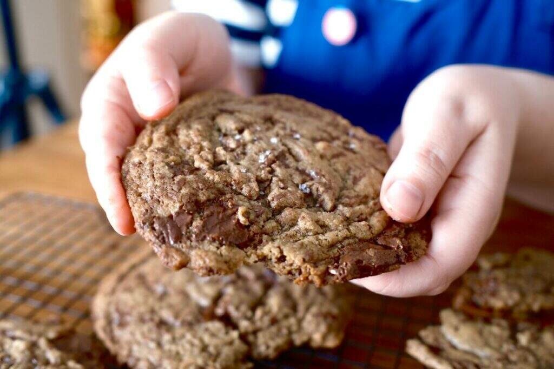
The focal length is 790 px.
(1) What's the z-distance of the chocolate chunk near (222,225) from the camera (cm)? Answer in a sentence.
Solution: The chocolate chunk near (222,225) is at a depth of 28.7 centimeters.
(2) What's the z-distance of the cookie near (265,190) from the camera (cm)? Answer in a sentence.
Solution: The cookie near (265,190) is at a depth of 30.4 centimeters.
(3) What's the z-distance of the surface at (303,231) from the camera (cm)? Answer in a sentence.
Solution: The surface at (303,231) is at a depth of 29.3 centimeters.
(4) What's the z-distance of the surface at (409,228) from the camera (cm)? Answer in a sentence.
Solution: The surface at (409,228) is at a depth of 31.2 centimeters.
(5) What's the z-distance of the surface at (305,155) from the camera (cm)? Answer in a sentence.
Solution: The surface at (305,155) is at a depth of 32.2 centimeters.
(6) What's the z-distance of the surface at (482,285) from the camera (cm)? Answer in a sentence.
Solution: The surface at (482,285) is at a depth of 39.2 centimeters.
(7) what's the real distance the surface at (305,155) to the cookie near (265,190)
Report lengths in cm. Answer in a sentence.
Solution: As the crow flies, the surface at (305,155) to the cookie near (265,190) is 2.8 centimeters.
